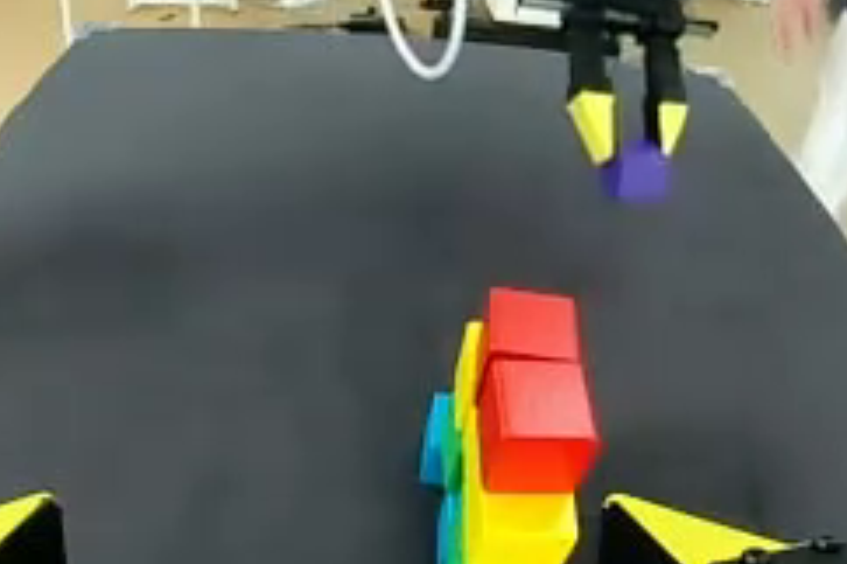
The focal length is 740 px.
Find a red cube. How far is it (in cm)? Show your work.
Location: (533, 411)
Endpoints: (539, 362), (539, 492)
Size in the image = 492 - 362 = 130 px
Physical size ≈ 3.9 cm
Depth = focal length × physical size / size in the image = 740 × 3.9 / 130 = 22.2 cm
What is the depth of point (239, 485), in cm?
31.4
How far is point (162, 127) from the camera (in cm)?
55.8
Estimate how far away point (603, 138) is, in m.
0.412
